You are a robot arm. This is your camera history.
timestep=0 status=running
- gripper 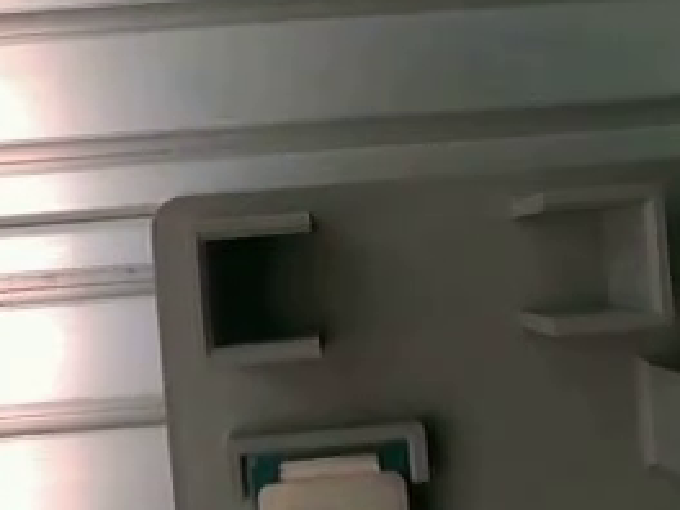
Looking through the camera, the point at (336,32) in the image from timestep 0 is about 0.308 metres away.
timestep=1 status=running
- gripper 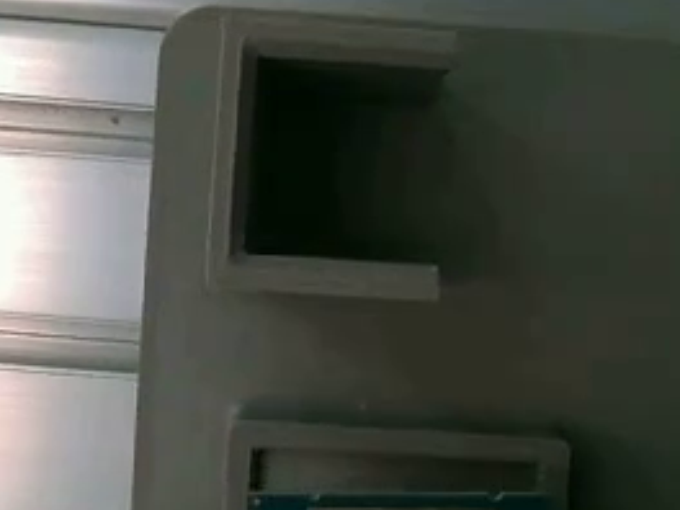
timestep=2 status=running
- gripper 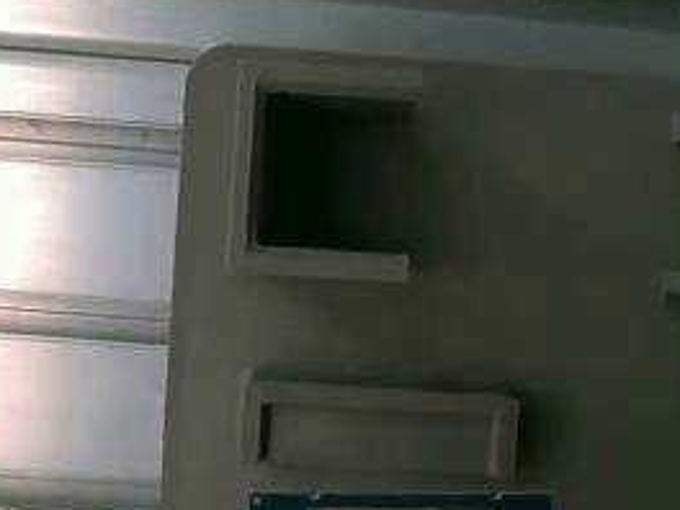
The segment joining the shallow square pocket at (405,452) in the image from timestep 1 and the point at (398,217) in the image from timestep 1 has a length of 0.041 metres.
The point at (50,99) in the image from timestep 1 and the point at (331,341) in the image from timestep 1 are 0.068 metres apart.
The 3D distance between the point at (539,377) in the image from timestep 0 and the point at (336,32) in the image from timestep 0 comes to 0.120 metres.
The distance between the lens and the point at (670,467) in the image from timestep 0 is 0.292 metres.
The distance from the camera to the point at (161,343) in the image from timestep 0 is 0.303 metres.
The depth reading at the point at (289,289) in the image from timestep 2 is 0.222 metres.
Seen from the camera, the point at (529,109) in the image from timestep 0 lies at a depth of 0.310 metres.
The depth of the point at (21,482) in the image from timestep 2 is 0.230 metres.
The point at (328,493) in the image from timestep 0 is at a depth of 0.289 metres.
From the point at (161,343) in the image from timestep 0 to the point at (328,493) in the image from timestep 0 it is 0.066 metres.
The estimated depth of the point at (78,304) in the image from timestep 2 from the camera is 0.228 metres.
